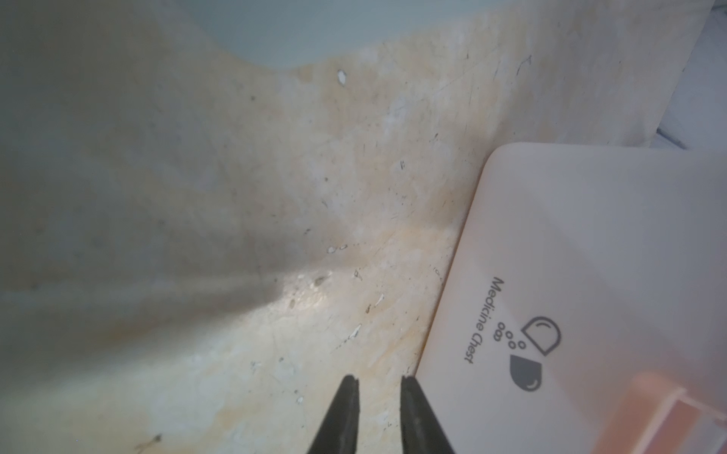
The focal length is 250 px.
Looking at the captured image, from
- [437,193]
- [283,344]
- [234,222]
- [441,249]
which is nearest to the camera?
[234,222]

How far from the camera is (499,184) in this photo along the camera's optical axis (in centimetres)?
15.5

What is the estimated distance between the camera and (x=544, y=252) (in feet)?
0.437

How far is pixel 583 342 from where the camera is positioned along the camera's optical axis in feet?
0.396

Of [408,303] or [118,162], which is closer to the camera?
[118,162]

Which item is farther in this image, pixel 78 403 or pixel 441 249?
pixel 441 249

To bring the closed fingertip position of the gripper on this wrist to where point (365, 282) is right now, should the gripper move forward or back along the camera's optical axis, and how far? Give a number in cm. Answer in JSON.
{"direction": "forward", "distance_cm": 4.1}

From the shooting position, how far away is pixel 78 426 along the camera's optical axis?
0.079 meters

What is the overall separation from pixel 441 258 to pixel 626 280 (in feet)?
0.292

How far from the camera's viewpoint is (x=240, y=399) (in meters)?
0.112

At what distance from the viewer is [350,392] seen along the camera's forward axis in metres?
0.082

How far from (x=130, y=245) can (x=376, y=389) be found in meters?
0.158

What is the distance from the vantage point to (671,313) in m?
0.100

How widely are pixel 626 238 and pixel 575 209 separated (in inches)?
0.88

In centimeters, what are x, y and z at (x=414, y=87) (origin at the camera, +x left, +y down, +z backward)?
(-2.0, -6.5, -11.5)

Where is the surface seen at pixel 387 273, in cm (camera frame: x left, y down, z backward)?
(-0.9, 1.8, -14.4)

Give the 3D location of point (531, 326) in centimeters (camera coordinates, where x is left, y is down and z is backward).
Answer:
(-8.6, 4.4, -13.7)

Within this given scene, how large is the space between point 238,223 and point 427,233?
0.342ft

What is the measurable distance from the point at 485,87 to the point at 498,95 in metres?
0.014

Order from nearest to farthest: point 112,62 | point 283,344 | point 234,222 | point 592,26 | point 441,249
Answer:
point 112,62
point 234,222
point 283,344
point 441,249
point 592,26

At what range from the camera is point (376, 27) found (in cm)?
9.5

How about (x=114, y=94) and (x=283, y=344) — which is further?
(x=283, y=344)

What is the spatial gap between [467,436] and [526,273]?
0.346 feet

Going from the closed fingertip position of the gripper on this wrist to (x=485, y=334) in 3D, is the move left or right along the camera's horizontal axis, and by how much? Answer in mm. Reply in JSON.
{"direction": "right", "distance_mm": 69}

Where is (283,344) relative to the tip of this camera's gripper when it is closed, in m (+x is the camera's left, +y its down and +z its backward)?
(0.041, -0.005, -0.021)

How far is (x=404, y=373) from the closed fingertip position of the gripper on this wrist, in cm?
11.0

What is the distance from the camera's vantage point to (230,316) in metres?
0.097
